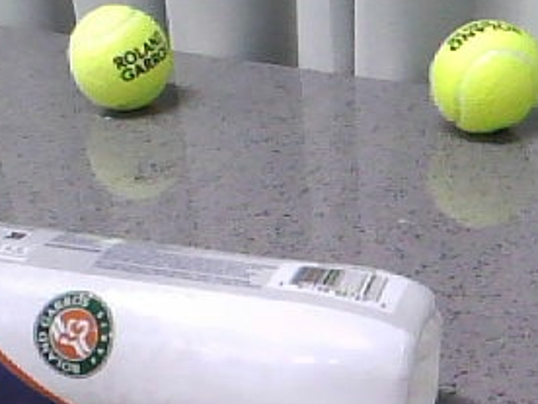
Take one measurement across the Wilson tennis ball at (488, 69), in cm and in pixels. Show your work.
Actual size ≈ 6.5 cm
Edges: (488, 20), (488, 131)
Apparent size = 131 - 20 = 111 px
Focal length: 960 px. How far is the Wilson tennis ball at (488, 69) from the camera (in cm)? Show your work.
Depth = focal length · actual size / apparent size = 960 · 6.5 / 111 = 56.2 cm
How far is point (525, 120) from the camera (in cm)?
62.4
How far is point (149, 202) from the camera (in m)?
0.546
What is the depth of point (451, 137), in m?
0.605
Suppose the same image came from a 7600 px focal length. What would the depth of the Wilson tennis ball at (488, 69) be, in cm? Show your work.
Depth = focal length · actual size / apparent size = 7600 · 6.5 / 111 = 445.0 cm
